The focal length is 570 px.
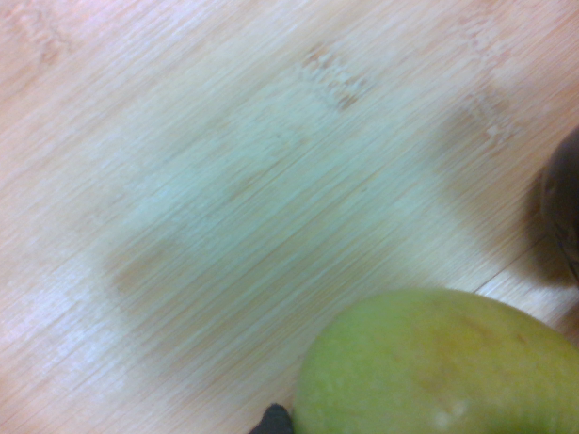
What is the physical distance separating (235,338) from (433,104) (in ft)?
0.280

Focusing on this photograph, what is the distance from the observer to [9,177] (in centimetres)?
15.1

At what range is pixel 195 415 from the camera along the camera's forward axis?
16.0 cm

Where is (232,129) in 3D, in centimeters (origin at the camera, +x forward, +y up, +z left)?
(15.7, 2.4, 1.6)

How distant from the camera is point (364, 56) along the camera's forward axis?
0.517ft

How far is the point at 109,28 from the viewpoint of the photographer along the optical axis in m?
0.151

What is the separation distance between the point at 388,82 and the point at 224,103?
4.6 centimetres

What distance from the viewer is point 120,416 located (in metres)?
0.158

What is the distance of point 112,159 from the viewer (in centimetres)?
15.3

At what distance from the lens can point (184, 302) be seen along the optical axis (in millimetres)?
158

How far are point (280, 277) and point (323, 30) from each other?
69 millimetres

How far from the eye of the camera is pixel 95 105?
152mm

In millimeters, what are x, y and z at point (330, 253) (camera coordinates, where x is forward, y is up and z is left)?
(160, -10, -12)

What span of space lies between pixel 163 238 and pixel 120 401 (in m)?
0.046

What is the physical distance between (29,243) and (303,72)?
87mm

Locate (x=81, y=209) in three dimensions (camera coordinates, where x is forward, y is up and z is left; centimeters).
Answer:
(15.4, 0.2, 5.6)

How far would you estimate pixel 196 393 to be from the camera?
159mm
